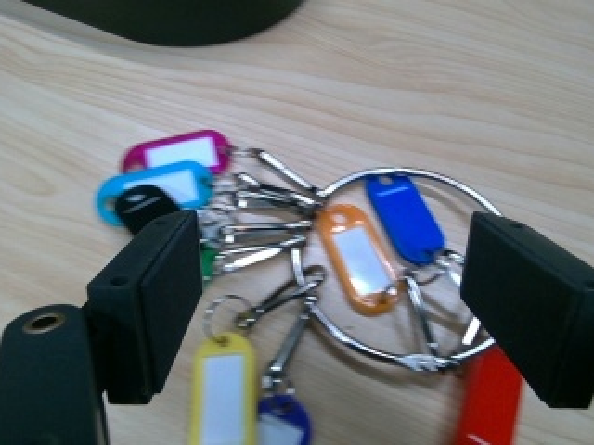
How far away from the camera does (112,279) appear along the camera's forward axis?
70mm

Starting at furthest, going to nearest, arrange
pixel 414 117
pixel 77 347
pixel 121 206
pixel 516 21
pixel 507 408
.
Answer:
pixel 516 21, pixel 414 117, pixel 121 206, pixel 507 408, pixel 77 347

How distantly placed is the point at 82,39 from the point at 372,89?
0.508 feet

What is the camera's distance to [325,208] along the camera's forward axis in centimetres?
17.1

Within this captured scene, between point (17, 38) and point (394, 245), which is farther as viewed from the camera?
point (17, 38)

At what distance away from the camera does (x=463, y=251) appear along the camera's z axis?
0.552 feet

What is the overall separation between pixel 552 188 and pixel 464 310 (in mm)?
80

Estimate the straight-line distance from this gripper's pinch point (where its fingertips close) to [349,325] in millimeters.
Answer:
50

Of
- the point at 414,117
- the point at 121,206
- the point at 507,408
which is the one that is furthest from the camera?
the point at 414,117

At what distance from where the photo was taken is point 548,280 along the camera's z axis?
0.238 feet

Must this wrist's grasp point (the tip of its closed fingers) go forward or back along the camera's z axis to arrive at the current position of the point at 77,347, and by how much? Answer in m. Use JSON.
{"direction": "back", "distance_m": 0.052}

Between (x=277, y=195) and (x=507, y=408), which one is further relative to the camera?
(x=277, y=195)

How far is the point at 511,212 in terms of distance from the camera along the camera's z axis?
179mm

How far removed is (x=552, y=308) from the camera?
7.1cm

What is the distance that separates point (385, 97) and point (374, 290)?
4.16 inches

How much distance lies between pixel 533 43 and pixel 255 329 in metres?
0.228

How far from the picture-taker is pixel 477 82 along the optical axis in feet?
0.707

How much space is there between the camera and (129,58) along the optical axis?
0.681ft

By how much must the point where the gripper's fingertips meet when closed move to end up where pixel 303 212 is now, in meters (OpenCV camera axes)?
(-0.006, -0.011, 0.052)

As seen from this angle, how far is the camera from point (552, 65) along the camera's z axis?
226 millimetres

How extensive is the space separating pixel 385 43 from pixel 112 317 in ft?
0.695

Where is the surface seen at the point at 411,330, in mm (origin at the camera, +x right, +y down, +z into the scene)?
(43, 40, 150)

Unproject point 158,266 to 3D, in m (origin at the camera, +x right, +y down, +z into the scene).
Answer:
(-0.026, 0.008, 0.077)

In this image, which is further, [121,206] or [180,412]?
[121,206]

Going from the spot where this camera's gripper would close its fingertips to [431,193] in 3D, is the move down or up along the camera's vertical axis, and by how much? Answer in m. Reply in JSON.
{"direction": "up", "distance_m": 0.019}

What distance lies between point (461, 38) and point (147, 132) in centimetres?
18.3

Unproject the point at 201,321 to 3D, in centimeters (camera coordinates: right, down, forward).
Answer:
(-3.5, 3.6, 14.8)
